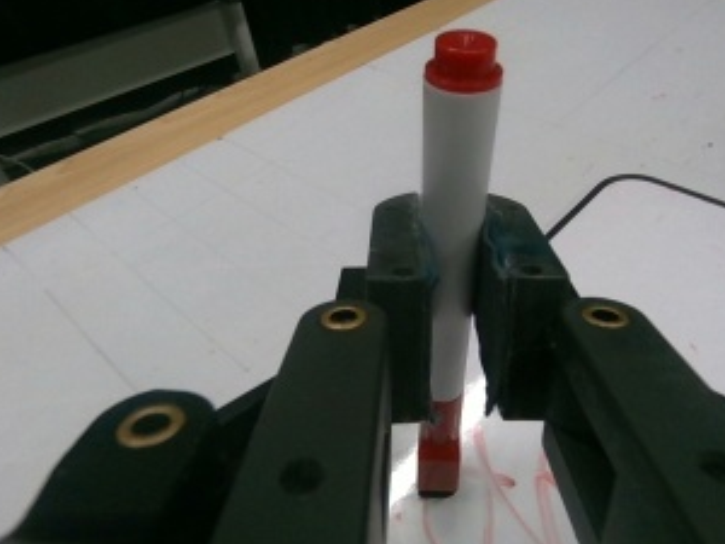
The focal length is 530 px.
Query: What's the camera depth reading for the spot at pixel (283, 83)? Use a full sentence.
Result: From where the picture was taken, the spot at pixel (283, 83) is about 39.5 centimeters away.
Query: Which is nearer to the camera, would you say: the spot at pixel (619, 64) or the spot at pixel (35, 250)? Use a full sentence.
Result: The spot at pixel (619, 64) and the spot at pixel (35, 250) differ in depth, and the closer of them is the spot at pixel (35, 250).
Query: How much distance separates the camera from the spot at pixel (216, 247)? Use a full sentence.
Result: The z-distance from the camera to the spot at pixel (216, 247) is 24.2 centimeters.
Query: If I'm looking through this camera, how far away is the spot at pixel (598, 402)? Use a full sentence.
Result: The spot at pixel (598, 402) sits 6.3 centimeters from the camera.
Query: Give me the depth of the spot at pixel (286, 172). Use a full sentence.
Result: The z-distance from the camera to the spot at pixel (286, 172) is 27.9 centimeters.
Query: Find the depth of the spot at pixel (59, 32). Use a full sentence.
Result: In this image, the depth of the spot at pixel (59, 32) is roughly 129.8 centimeters.
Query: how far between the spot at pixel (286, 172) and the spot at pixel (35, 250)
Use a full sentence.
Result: From the spot at pixel (286, 172) to the spot at pixel (35, 250) it is 12.0 centimeters.
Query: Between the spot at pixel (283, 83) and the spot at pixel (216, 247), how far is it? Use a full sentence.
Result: The straight-line distance between the spot at pixel (216, 247) and the spot at pixel (283, 83) is 20.0 centimeters.
